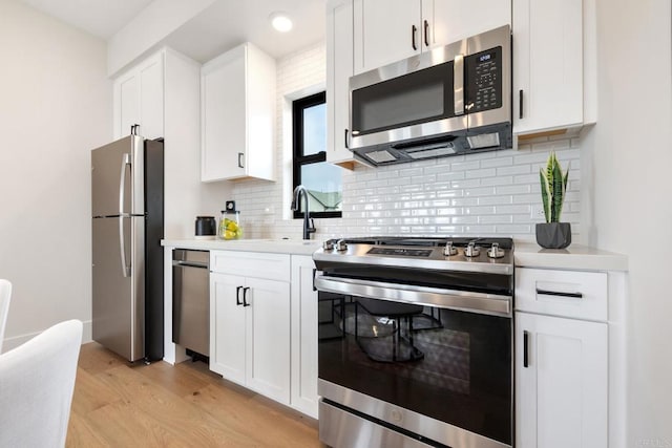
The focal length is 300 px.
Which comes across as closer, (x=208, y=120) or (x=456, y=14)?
(x=456, y=14)

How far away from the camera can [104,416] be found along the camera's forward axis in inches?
68.2

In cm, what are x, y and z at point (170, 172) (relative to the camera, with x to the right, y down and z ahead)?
(-138, -43, 254)

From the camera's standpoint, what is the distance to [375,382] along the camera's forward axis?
4.41 ft

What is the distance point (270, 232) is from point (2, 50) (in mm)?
2626

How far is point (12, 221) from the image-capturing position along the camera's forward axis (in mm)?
2545

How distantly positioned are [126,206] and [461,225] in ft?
8.05

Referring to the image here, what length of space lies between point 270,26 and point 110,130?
2037 millimetres

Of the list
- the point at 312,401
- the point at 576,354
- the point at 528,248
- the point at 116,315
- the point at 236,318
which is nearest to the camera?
the point at 576,354

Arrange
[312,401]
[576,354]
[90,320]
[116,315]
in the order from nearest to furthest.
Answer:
[576,354]
[312,401]
[116,315]
[90,320]

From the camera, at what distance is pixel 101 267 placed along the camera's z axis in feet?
8.73

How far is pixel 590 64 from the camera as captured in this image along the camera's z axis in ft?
4.11

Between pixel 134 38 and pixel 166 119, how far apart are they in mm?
897

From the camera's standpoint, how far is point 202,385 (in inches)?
81.6

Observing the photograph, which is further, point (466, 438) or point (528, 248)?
point (528, 248)

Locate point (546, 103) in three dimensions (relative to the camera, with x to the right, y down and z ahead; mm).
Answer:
(921, -528, 1334)

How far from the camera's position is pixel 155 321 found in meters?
2.44

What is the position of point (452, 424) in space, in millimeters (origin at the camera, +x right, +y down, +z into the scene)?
(440, 761, 1157)

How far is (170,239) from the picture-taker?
2.48 m

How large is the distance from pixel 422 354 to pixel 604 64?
4.30 ft

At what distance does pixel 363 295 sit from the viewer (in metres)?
1.37

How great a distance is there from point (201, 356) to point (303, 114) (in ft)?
7.37

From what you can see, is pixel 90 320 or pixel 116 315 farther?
pixel 90 320
